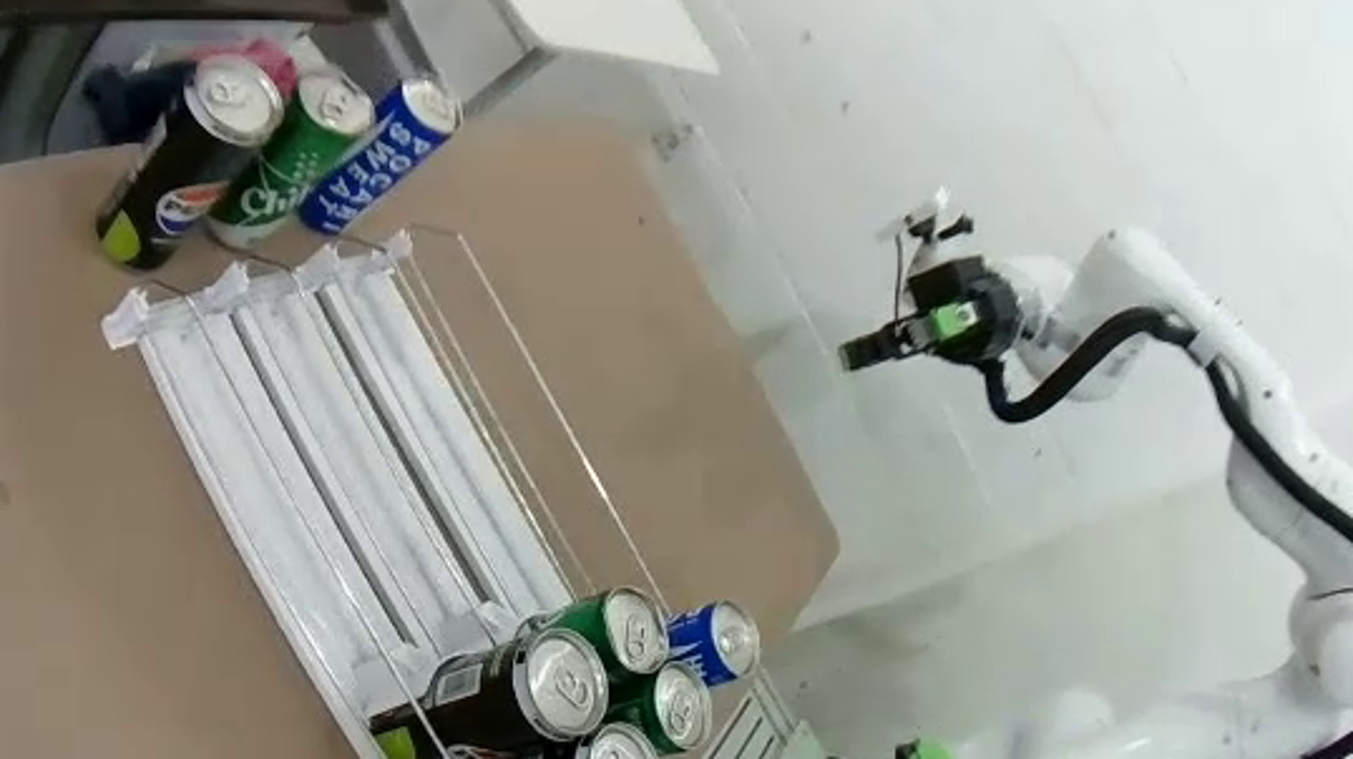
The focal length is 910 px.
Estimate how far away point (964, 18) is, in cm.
163.8
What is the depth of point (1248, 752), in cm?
70.9
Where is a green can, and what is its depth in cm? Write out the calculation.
Position in the image: (619, 619)
Opposite edges: (584, 598), (615, 683)
Span in pixels = √((615 − 584)² + (683 − 598)²) = 90 px
Actual span ≈ 4.9 cm
Depth = focal length × actual span ÷ span in pixels = 910 × 4.9 ÷ 90 = 49.5 cm
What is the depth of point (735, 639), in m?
0.570
